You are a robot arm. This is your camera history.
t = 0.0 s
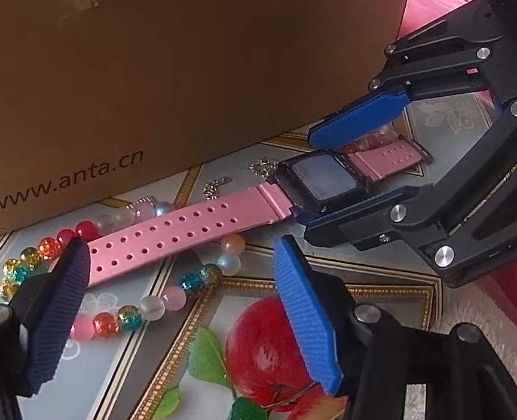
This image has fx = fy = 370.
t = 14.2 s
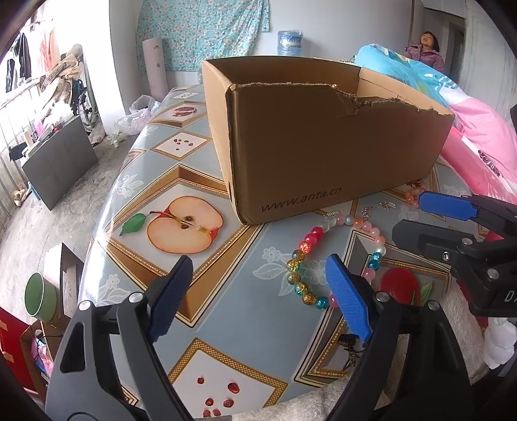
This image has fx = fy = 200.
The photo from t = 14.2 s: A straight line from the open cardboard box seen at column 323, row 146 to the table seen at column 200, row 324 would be 14.8cm long.
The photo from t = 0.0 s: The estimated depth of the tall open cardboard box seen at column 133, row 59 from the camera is 12.6cm.
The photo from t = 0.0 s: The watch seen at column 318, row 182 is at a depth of 18.1cm.
